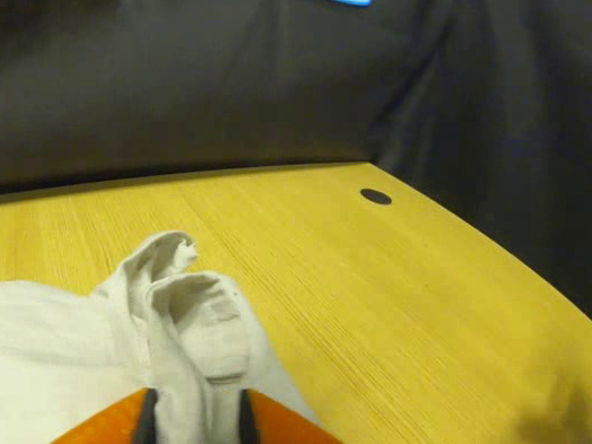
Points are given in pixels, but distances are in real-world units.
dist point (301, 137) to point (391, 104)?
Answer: My estimate is 232 mm.
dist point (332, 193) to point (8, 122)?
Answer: My estimate is 450 mm.
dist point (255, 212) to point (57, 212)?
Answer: My estimate is 238 mm.
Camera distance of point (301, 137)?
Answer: That's 585 mm.
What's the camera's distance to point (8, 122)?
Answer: The depth is 283 mm.
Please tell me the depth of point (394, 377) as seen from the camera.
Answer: About 256 mm from the camera.
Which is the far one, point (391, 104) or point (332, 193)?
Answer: I'd go with point (391, 104).
